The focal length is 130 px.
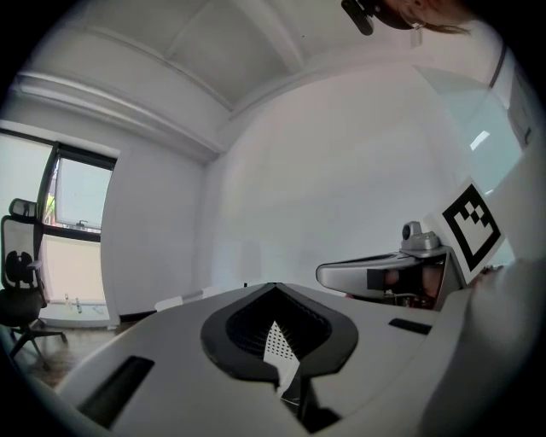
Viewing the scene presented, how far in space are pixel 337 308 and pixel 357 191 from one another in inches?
26.78

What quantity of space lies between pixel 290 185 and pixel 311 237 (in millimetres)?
353

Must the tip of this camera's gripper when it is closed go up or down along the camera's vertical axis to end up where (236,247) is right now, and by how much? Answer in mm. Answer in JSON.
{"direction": "down", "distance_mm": 77}

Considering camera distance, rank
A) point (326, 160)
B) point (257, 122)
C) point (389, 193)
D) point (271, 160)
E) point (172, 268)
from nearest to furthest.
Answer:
point (389, 193) < point (326, 160) < point (271, 160) < point (257, 122) < point (172, 268)

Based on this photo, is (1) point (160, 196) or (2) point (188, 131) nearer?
(2) point (188, 131)

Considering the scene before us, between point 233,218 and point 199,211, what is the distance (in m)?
0.70

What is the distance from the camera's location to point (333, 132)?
68.2cm

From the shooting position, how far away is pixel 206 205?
1371mm

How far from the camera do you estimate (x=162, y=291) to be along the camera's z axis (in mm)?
1110

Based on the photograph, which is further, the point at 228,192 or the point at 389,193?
the point at 228,192

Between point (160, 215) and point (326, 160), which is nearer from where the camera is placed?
point (326, 160)

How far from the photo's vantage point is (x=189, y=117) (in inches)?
47.01

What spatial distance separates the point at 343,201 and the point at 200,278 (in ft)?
5.24

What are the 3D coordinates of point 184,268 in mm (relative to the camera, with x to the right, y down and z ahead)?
(-1106, 621, 1369)

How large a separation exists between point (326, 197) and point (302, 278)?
47.4cm

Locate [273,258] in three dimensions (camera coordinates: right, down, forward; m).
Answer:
(0.001, 0.253, 0.806)

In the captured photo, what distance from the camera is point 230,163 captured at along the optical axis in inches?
48.18

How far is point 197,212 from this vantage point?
4.889 feet

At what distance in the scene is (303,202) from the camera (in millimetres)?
745

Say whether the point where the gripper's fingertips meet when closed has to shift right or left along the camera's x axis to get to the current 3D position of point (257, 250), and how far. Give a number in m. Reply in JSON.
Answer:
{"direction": "left", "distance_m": 0.081}

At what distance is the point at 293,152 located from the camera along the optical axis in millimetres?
829

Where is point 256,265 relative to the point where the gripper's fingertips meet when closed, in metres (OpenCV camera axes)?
(-0.084, 0.158, 0.446)

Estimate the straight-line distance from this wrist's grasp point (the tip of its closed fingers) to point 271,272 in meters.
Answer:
0.75

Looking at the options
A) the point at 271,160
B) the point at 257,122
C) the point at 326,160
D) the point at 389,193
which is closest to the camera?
the point at 389,193

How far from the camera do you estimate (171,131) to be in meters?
0.92

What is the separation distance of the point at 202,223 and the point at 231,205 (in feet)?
1.78

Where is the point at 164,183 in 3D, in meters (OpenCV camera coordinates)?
(-1.220, -0.402, 1.164)
